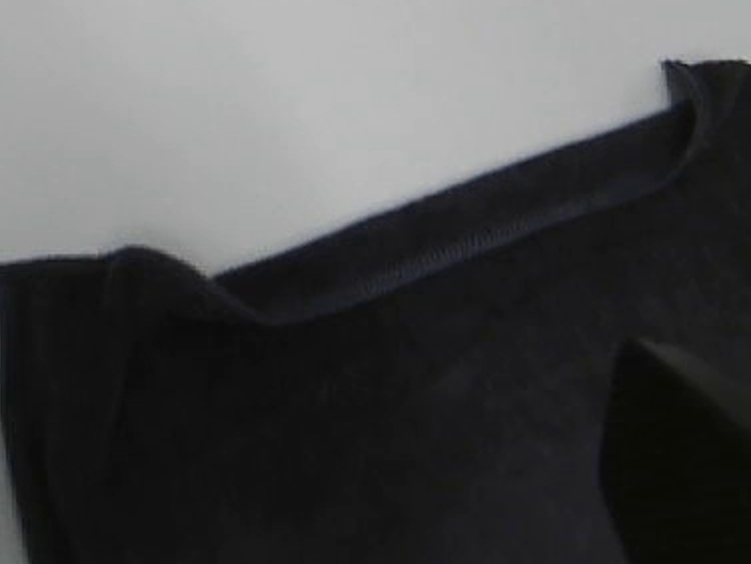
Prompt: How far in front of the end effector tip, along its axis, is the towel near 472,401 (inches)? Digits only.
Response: 6.8

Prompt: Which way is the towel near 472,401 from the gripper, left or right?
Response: right

